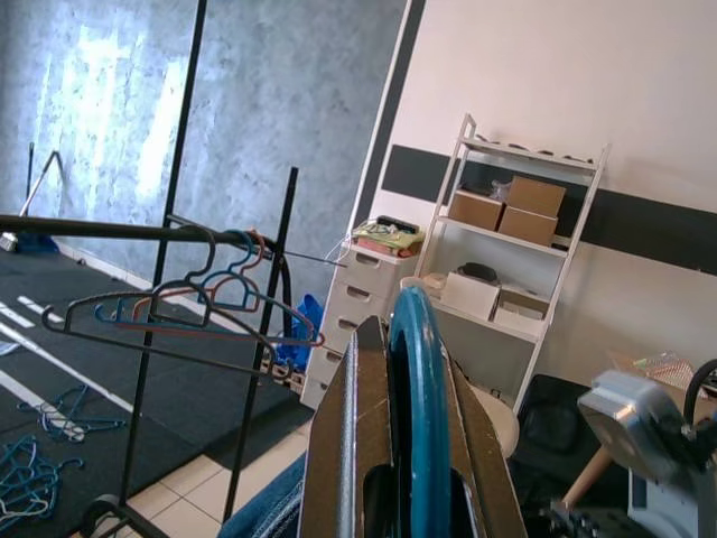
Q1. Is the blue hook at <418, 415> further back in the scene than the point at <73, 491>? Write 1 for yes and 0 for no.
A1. 0

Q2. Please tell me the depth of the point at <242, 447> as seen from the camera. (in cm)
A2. About 87.2 cm.

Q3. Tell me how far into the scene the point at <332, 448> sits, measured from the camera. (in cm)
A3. 7.0 cm from the camera.

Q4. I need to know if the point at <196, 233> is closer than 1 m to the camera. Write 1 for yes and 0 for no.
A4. 1

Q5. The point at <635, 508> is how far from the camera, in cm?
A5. It's 25.7 cm away.

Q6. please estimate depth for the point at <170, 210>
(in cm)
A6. Maybe 94.1 cm.

